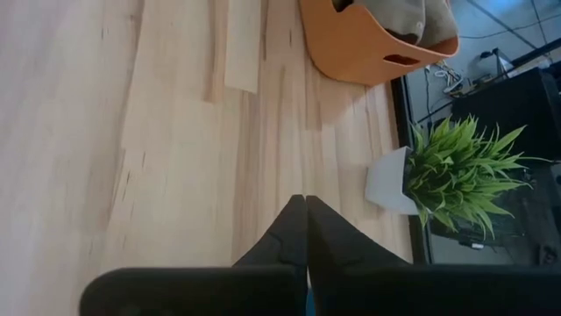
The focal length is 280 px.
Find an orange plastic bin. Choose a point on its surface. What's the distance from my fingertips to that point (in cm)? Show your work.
Where the fingertips would meet: at (304, 208), depth ≈ 10.9 cm
Orange plastic bin: at (359, 55), depth ≈ 34.8 cm
Forward = object depth − fingertip depth = 34.8 − 10.9 = 23.9 cm
Right of the fingertips ≈ 9.1 cm
Down from the fingertips ≈ -14.7 cm
Distance = √(forward² + right² + down²) = √(23.9² + 9.1² + (-14.7)²) = 29.5 cm
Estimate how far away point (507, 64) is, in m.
3.15
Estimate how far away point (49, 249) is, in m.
0.21
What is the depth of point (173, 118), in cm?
28.7
